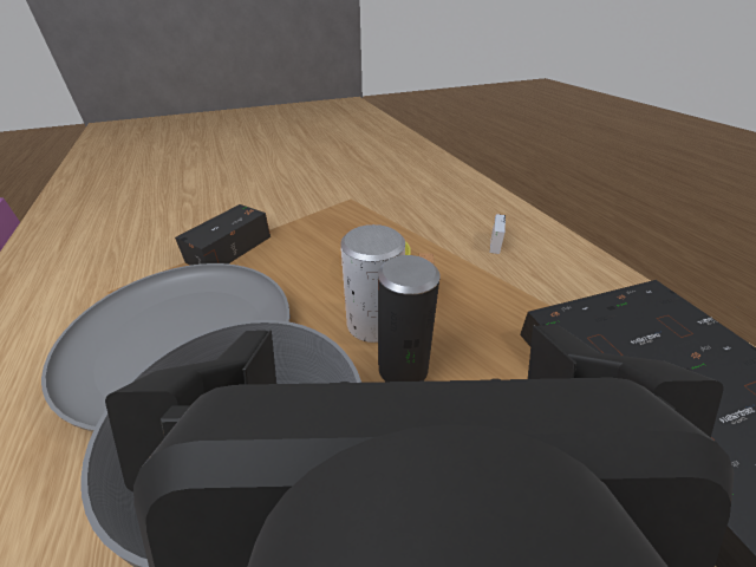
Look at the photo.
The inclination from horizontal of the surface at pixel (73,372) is 21°.
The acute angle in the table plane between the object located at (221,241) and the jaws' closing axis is 57°.
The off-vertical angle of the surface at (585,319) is 90°.
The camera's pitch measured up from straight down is 51°.
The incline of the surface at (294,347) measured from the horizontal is 89°.
